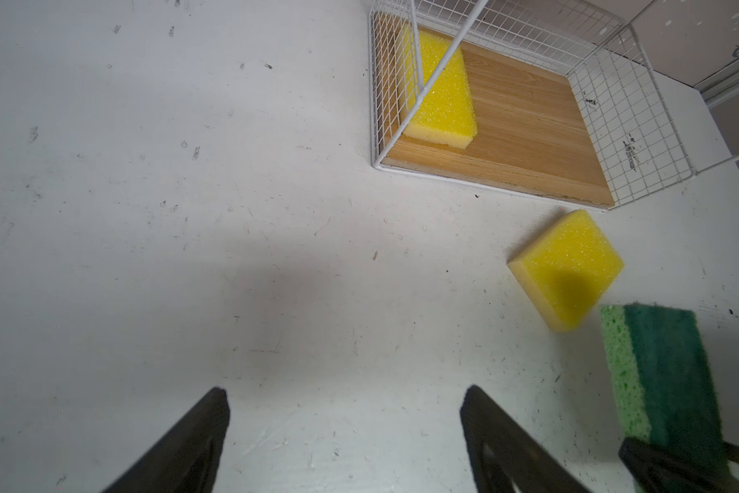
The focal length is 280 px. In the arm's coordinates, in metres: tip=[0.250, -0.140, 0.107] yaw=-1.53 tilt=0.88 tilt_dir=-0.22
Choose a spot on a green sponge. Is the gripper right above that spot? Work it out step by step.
Green sponge: pixel (667, 371)
Where the gripper would land: (296, 379)
Gap right in the picture ≈ 0.221 m
Gap up in the picture ≈ 0.003 m
Picture right, in the arm's axes = (cos(yaw), sin(yaw)) = (cos(-1.53), sin(-1.53)) = (0.041, -0.999)
Picture up, in the arm's axes = (-sin(yaw), cos(yaw)) = (0.999, 0.041)
Move = gap right × picture right + gap up × picture up = 0.221 × (0.041, -0.999) + 0.003 × (0.999, 0.041) = (0.012, -0.221) m
Target = tip + move = (0.250, -0.140) + (0.012, -0.221) = (0.262, -0.361) m
Distance to move = √(0.012² + (-0.221)²) = 0.221 m
Lined up (within 0.02 m)? 0.221 ≥ 0.02, so no
